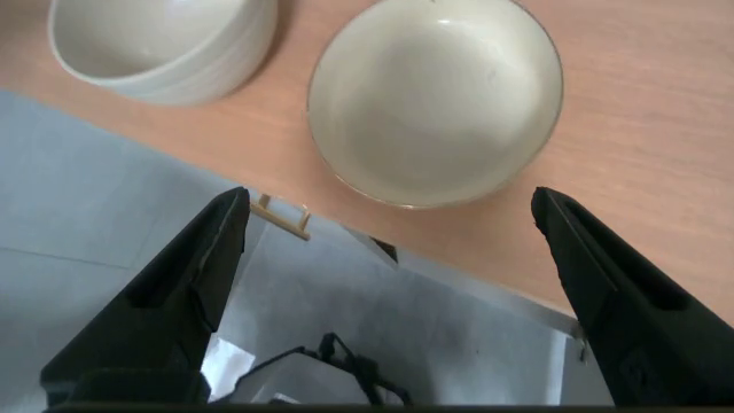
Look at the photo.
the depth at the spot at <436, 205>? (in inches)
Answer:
8.2 in
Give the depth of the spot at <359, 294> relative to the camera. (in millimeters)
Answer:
1206 mm
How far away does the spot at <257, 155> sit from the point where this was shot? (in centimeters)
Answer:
26.4 cm
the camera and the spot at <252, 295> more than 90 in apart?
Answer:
No
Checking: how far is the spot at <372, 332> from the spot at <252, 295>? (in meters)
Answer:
0.447 m
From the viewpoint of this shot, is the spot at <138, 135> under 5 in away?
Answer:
No
